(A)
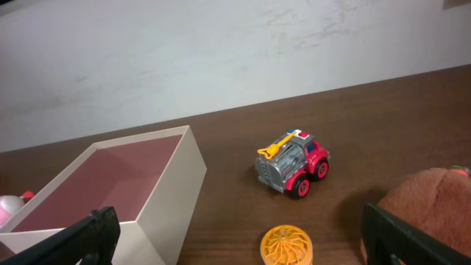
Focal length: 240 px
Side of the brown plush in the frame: right.
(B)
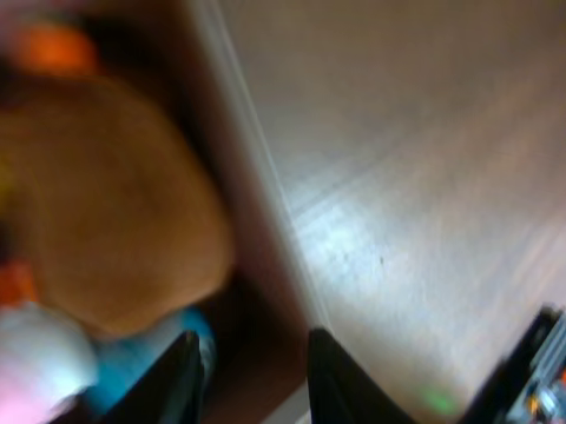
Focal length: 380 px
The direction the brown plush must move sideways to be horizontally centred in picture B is right.
